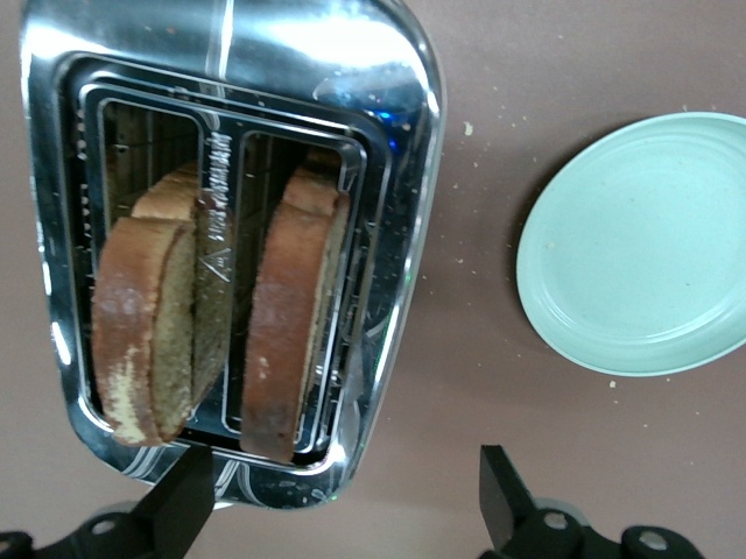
**Question:** If a level laser beam moves downward across the image from its top, which of the bread at x=296, y=278 or the toaster at x=141, y=87 does it cross first? Format: JSON
**Answer:** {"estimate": "the toaster"}

**Question:** With zero at the image's left edge, would a horizontal ruler reading at the bread at x=296, y=278 exceed one at the toaster at x=141, y=87? Format: JSON
**Answer:** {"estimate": "yes"}

**Question:** Which direction should a lid resting on the toaster at x=141, y=87 be shifted in the image to cover the bread at x=296, y=278 instead, right or left? Format: JSON
**Answer:** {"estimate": "right"}

**Question:** Sharing only one half of the picture, left or right, which half would mostly show the blue plate at x=633, y=247? Format: JSON
**Answer:** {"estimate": "right"}

